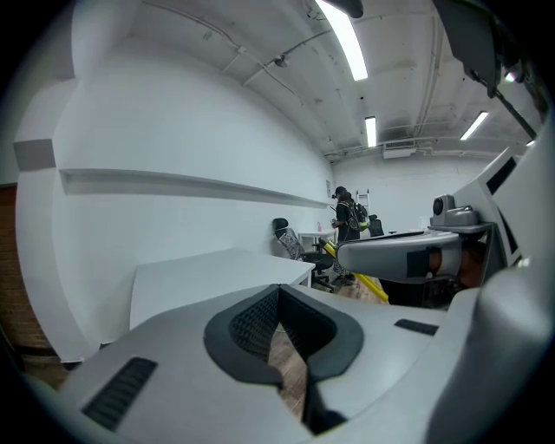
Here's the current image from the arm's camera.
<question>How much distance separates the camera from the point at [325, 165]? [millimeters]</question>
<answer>3900 mm</answer>
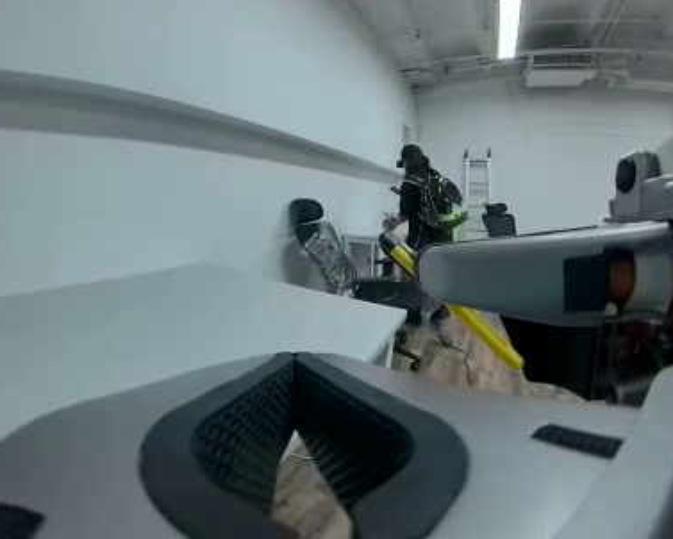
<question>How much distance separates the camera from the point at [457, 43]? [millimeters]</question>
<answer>2785 mm</answer>
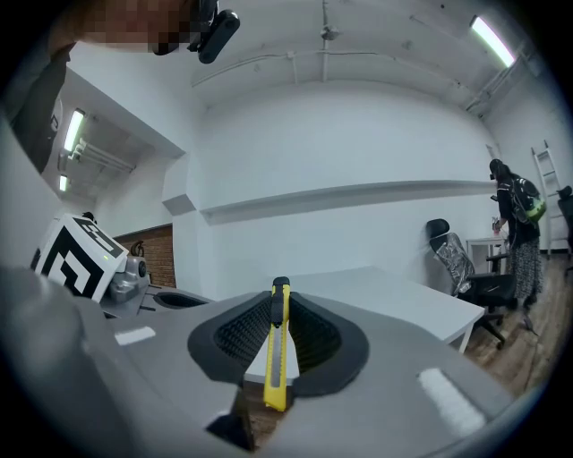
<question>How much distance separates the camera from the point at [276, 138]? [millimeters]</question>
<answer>1214 mm</answer>
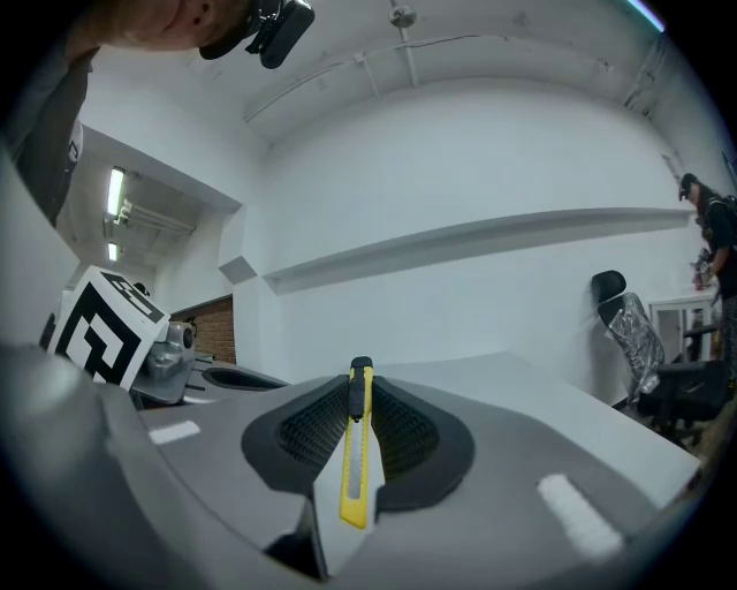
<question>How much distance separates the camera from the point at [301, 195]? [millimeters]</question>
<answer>1236 mm</answer>
